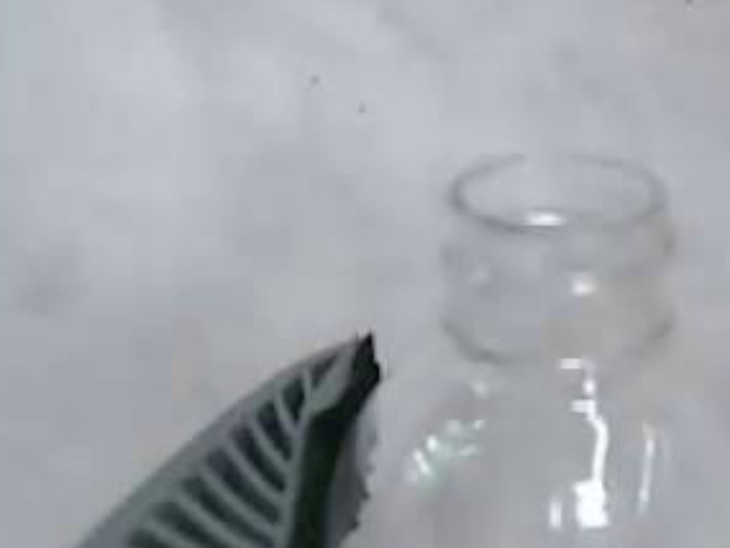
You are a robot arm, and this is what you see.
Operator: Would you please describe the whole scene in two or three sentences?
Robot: A clear, uncapped bottle with rounded shoulders is on the right, with bright reflections on its surface. A dark, ribbed gripper finger reaches in from the lower left without holding anything. The background is a plain, pale grey surface with a few small dark specks.
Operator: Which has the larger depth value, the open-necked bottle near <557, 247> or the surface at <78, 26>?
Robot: The surface at <78, 26>.
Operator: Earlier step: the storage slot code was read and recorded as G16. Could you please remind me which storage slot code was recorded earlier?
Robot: The recorded storage slot code was G16.
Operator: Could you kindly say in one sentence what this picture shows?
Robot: The picture shows a ribbed gripper finger near a clear, open bottle against a pale grey background.
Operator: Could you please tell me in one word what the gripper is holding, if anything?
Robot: Nothing
